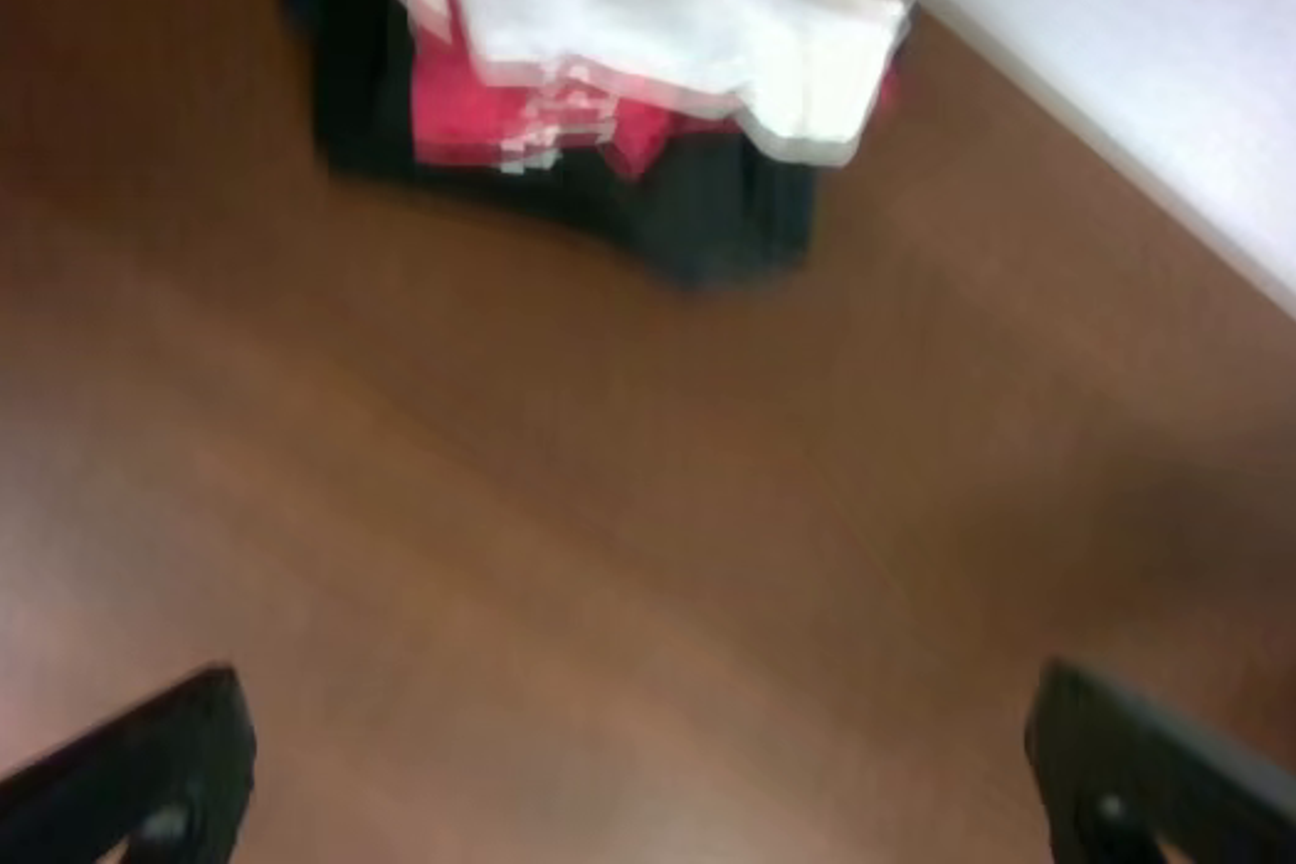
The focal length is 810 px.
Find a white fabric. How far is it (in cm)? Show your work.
Pixel: (768, 48)
Edge pixels: (480, 70), (882, 70)
Apparent size = 882 - 480 = 402 px
Real size ≈ 18.3 cm
Depth = focal length · real size / apparent size = 810 · 18.3 / 402 = 36.9 cm
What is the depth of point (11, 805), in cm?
6.3
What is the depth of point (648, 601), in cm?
45.4
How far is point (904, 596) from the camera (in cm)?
48.8
